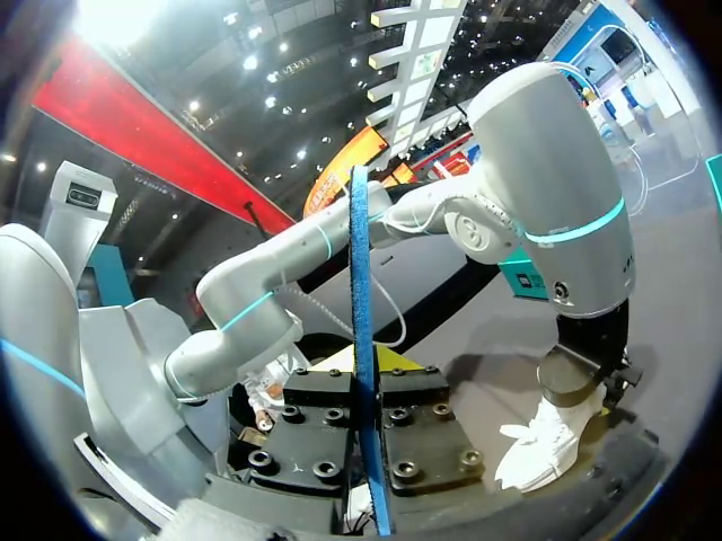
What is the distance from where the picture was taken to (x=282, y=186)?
6.787 metres

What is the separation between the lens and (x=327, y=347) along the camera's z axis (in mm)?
2597

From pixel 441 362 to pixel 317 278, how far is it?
7.132 feet

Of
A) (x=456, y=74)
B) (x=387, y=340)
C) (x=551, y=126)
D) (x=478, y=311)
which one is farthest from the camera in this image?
(x=456, y=74)

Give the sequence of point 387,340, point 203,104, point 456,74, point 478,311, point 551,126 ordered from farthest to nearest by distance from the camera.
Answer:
point 456,74, point 203,104, point 387,340, point 478,311, point 551,126

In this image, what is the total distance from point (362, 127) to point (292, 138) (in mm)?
2372

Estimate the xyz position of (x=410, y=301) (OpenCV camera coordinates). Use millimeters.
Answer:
(505, 482, 2696)

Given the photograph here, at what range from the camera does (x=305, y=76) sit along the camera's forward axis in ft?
13.755

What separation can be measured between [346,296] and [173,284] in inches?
250.15

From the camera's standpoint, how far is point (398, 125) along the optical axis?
22.601 ft

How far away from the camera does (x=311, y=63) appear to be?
397.4 cm

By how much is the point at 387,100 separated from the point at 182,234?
24.231ft

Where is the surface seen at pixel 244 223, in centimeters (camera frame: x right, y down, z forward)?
(-359.9, -105.9, 639.3)

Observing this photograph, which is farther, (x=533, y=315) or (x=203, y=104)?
(x=203, y=104)

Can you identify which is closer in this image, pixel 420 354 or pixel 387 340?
pixel 420 354

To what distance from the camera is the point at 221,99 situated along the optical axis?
3.473 metres

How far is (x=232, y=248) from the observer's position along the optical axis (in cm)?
635.5

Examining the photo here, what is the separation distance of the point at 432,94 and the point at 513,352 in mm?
8613

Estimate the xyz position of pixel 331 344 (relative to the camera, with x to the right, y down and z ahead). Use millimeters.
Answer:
(-400, 970, 2602)

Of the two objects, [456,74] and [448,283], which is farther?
[456,74]

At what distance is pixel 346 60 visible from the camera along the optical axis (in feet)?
14.148

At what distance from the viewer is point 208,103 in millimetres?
3302

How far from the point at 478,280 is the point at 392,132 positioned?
19.945 feet
